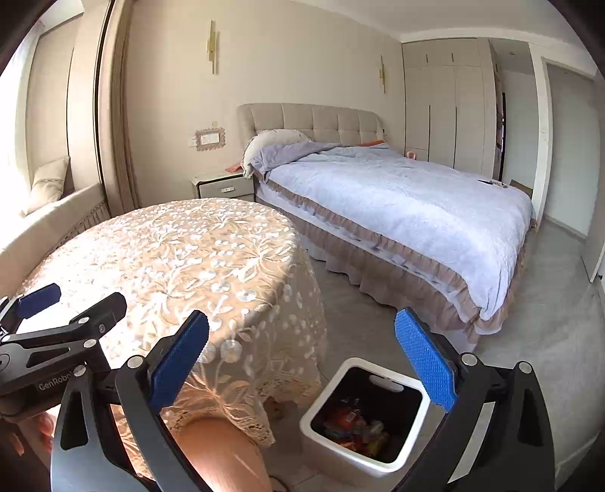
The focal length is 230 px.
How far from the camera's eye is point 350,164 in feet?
4.916

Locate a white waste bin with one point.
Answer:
(349,456)

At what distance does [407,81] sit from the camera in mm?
2646

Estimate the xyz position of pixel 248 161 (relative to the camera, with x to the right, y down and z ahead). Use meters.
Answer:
(-0.414, -0.677, 1.687)

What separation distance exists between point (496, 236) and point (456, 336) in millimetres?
369

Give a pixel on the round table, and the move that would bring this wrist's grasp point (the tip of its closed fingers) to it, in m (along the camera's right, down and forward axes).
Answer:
(182,246), offset (-0.228, -0.041, 0.270)

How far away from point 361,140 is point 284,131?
1.109 metres

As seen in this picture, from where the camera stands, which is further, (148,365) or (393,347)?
(393,347)

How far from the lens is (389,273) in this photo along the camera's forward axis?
89.1cm

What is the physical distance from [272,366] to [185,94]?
2160 millimetres

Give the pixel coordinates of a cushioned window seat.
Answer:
(56, 215)

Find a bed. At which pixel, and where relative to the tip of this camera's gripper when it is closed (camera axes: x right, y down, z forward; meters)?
(396,204), offset (0.349, -0.197, 0.669)

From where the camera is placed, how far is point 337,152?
1.919m

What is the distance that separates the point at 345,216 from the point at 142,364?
3.314ft

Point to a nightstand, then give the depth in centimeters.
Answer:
(223, 185), 167.7 centimeters

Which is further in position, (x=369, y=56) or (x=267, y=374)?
(x=369, y=56)

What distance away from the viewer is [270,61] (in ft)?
5.697

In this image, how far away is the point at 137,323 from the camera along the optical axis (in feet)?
0.709

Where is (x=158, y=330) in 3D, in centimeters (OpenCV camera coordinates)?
(-15.9, 9.0, 21.1)

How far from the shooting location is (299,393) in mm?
386

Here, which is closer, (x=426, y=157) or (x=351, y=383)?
(x=351, y=383)

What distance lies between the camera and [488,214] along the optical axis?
2.103 ft
